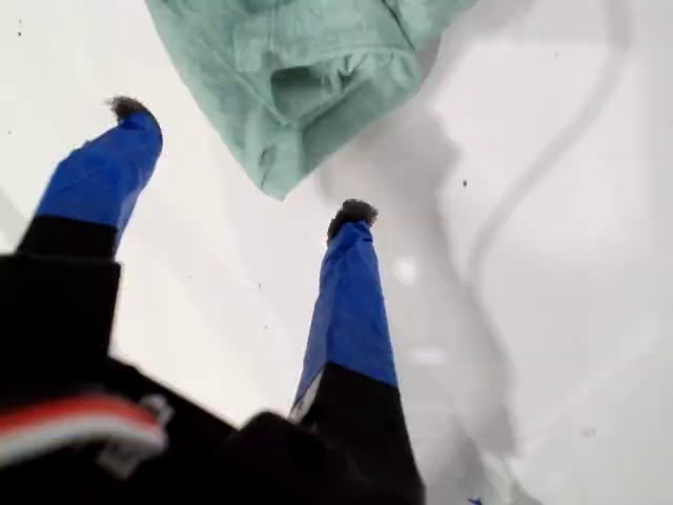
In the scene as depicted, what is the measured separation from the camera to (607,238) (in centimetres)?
22.5

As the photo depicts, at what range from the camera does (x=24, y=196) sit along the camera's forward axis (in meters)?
0.383

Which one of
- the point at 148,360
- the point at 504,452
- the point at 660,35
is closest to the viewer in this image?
the point at 660,35

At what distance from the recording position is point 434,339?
27.3 centimetres

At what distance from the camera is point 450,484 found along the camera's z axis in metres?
0.303

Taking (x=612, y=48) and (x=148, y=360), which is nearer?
(x=612, y=48)

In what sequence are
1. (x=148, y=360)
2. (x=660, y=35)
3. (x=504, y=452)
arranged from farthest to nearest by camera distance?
(x=148, y=360) → (x=504, y=452) → (x=660, y=35)

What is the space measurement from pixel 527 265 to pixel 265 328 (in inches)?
6.34

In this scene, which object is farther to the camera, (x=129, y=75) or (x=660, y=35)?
(x=129, y=75)

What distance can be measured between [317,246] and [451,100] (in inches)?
4.13

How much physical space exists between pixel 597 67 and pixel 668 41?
0.080 feet

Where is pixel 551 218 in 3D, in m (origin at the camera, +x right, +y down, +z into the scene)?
(0.096, -0.015, 0.229)

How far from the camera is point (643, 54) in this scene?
0.643 ft

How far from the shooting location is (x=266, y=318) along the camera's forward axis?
12.57 inches

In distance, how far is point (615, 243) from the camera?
22.4cm

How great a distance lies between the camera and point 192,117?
0.284m

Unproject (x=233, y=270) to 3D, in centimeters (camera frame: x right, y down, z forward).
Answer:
(-6.2, 1.1, 31.9)

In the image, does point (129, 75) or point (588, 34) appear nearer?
point (588, 34)

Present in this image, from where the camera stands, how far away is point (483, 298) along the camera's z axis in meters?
0.255

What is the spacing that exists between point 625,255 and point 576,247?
0.019 meters

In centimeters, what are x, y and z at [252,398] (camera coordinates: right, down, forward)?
(-5.4, 9.8, 34.8)

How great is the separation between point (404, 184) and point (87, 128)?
202 millimetres

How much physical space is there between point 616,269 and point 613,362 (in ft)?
0.156
